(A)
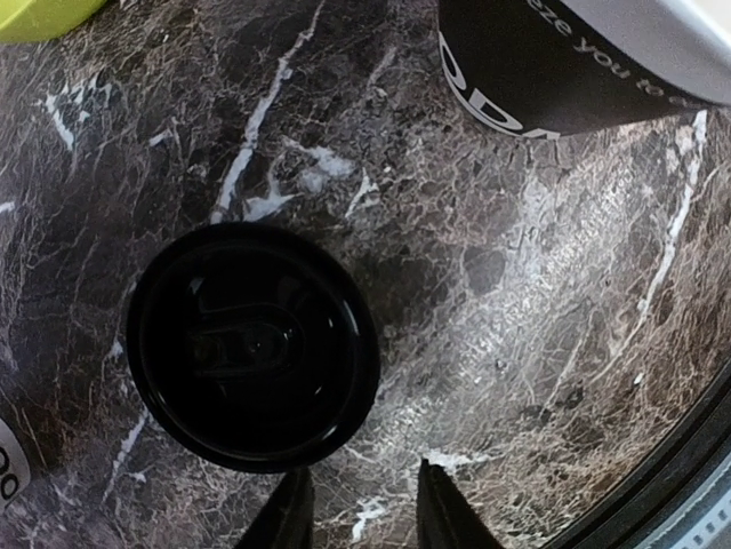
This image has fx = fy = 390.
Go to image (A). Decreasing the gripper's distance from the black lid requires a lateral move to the left.
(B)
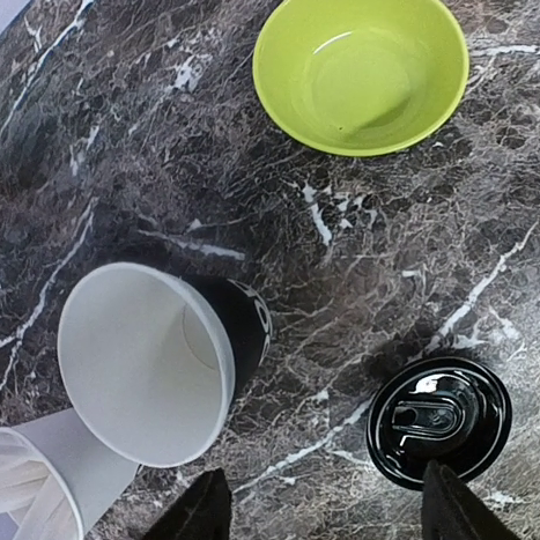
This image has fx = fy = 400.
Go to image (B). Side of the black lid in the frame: right.
